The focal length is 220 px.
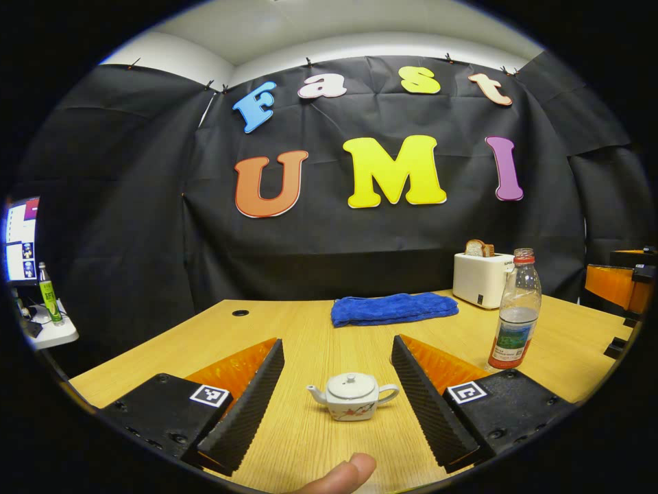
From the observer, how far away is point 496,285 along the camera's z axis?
1.396 ft

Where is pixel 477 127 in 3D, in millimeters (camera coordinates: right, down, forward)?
(582, -548, 597)

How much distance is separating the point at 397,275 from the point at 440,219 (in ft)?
0.844

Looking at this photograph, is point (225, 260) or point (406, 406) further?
point (225, 260)

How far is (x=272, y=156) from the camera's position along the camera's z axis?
2.577ft

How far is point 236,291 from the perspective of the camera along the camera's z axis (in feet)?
2.620

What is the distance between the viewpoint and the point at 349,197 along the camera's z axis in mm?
711

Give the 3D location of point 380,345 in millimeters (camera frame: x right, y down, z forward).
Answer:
(102, 225, 391)

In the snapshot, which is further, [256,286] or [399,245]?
[256,286]

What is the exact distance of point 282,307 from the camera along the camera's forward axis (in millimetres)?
667

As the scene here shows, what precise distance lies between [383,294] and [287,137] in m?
0.780

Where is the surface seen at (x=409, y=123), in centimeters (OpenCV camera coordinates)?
(29.7, -53.1, 66.7)

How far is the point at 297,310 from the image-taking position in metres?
0.637

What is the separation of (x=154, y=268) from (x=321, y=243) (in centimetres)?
66.1

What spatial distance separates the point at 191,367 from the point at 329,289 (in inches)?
20.59

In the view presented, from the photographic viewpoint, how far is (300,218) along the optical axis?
73.7 cm

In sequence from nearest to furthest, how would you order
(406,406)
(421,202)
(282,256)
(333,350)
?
(406,406), (333,350), (421,202), (282,256)

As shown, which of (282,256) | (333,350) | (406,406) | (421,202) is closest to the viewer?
(406,406)

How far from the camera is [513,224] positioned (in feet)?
1.921

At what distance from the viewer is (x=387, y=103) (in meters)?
0.680

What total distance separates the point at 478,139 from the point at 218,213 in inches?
41.95

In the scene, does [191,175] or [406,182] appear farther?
[191,175]

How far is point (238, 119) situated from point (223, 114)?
0.385 ft
